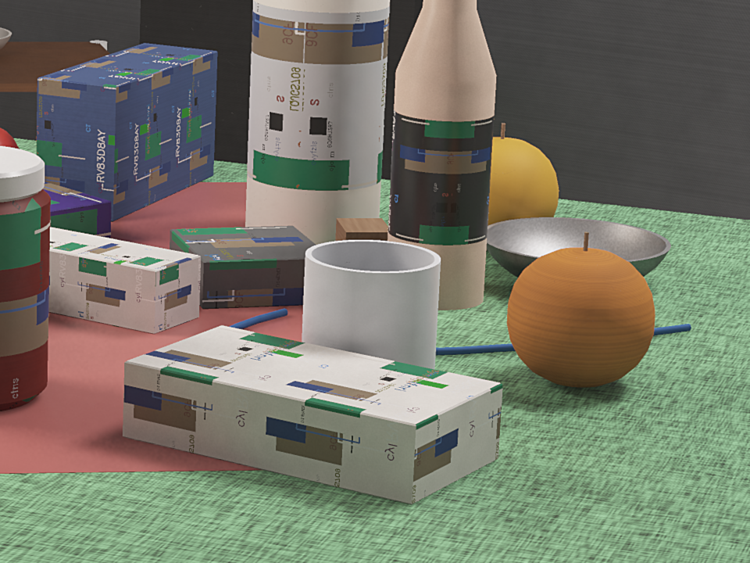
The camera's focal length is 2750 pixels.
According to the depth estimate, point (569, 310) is 1.46 meters from the camera.
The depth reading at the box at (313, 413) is 1.31 meters.
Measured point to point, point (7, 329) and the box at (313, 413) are 0.18 meters apart.
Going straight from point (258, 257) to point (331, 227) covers 0.15 meters.
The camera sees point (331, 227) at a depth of 1.77 meters.
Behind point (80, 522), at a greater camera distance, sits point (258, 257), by 0.37 meters.
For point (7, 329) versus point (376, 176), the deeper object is point (376, 176).
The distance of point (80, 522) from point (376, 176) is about 0.58 meters.
